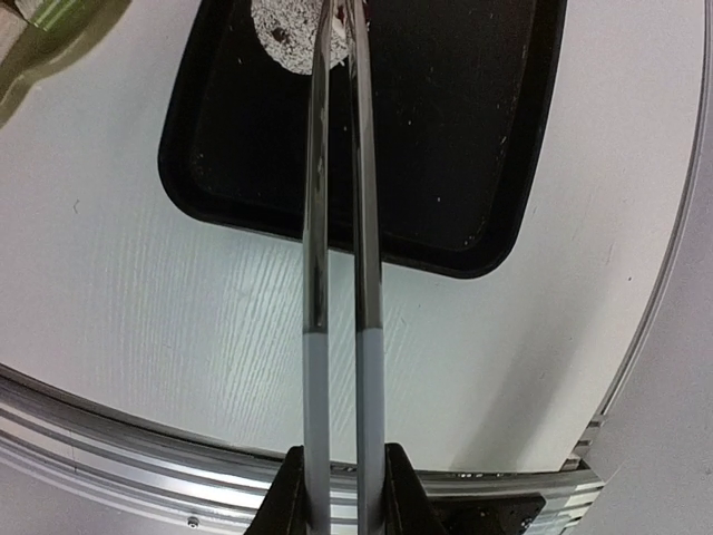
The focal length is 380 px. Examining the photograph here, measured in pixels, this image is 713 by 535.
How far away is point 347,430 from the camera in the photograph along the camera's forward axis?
0.298 m

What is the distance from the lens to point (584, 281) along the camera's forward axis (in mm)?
299

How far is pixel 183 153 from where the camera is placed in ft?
0.718

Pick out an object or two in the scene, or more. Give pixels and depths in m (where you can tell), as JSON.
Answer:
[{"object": "round speckled white pastry", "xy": [289, 33]}, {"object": "metal rail", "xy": [134, 446], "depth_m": 0.267}, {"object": "black rectangular tray", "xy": [468, 134], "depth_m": 0.250}]

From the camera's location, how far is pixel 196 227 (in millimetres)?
240

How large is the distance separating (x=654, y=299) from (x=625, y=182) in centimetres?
16.5

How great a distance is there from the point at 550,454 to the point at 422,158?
1.141 feet

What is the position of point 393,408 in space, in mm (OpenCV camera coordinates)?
(37, 115, 300)

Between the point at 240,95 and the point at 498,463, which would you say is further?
the point at 498,463

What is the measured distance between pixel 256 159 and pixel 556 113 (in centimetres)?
23.1

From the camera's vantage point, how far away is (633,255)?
11.90 inches

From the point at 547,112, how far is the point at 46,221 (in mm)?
371

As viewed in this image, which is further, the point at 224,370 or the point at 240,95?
the point at 224,370

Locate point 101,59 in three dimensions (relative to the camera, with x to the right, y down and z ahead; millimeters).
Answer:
(-170, -143, 199)

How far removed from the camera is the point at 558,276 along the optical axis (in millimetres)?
292

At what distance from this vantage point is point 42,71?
0.184m

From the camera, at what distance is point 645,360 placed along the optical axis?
1.157 ft

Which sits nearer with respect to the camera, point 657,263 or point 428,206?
point 428,206
